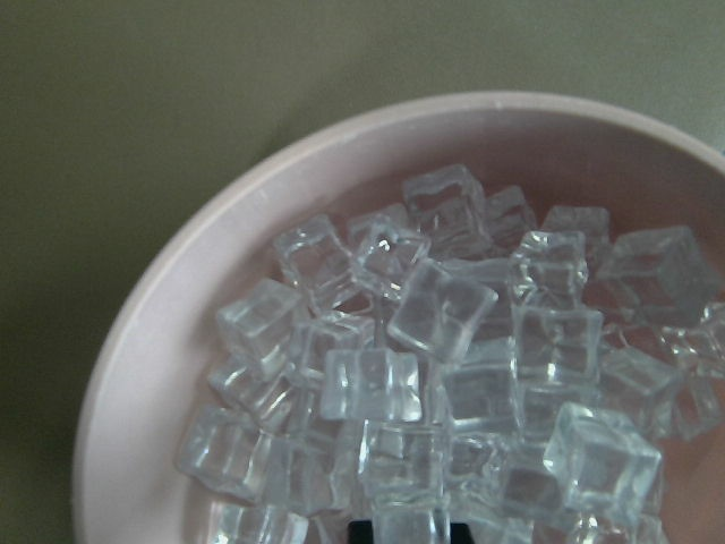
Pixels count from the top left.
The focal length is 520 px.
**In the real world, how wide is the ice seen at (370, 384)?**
20mm

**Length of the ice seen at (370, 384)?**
28mm

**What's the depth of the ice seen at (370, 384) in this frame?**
154mm

